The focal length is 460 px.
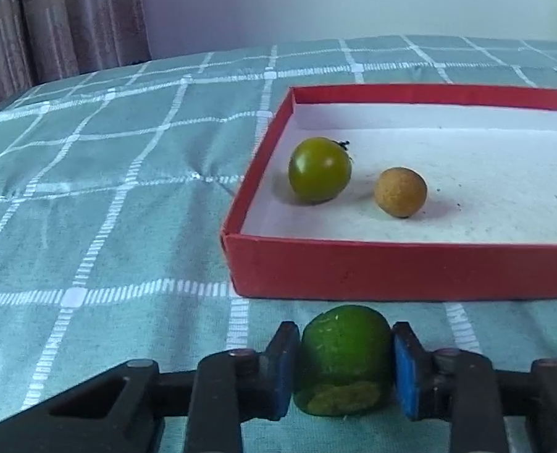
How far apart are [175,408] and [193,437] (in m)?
0.03

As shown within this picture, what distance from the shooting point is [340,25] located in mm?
1077

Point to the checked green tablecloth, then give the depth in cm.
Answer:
(50, 199), 30.0 cm

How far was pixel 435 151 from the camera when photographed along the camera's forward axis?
0.29 metres

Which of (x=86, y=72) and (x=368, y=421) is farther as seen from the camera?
(x=86, y=72)

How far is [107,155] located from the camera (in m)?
0.35

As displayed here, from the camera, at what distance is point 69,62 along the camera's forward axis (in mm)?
905

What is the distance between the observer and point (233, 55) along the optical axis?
0.57 m

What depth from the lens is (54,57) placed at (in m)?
0.88

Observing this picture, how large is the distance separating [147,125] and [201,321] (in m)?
0.25

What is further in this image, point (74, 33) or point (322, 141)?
point (74, 33)

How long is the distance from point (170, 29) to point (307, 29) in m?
0.39

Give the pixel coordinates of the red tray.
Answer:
(483, 264)

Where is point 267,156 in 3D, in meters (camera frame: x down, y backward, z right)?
(-0.040, -0.264, -0.007)

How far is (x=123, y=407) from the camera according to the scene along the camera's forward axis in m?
0.08

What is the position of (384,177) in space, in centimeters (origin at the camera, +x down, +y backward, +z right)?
(-2.5, -22.7, 5.3)

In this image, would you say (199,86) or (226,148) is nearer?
(226,148)

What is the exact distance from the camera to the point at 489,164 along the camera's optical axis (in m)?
0.27

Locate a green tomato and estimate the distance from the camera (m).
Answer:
(318, 170), 0.239 m

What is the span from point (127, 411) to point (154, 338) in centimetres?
11.0
